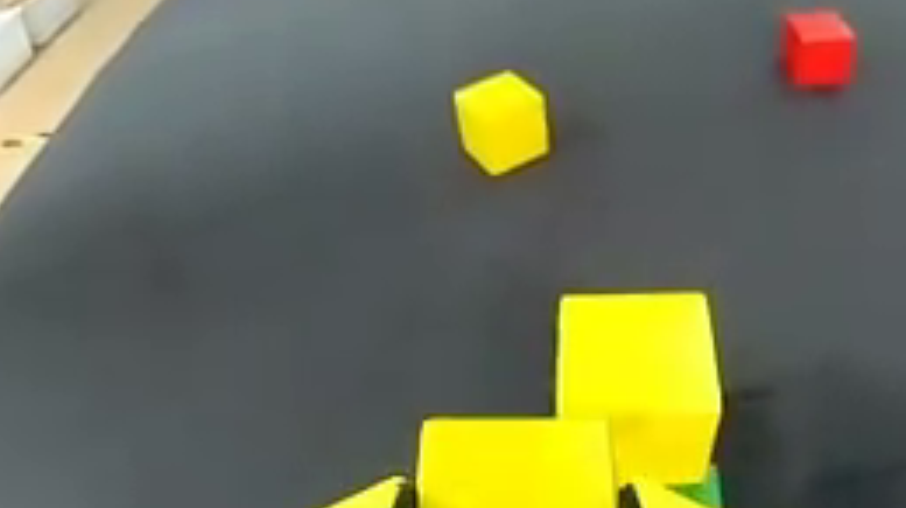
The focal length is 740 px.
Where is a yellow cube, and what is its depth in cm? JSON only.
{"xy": [634, 348], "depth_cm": 13.9}
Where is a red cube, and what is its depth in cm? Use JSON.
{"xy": [820, 43], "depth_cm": 34.9}
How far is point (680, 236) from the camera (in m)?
0.290
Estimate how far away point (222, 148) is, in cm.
37.1
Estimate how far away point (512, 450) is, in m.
0.108
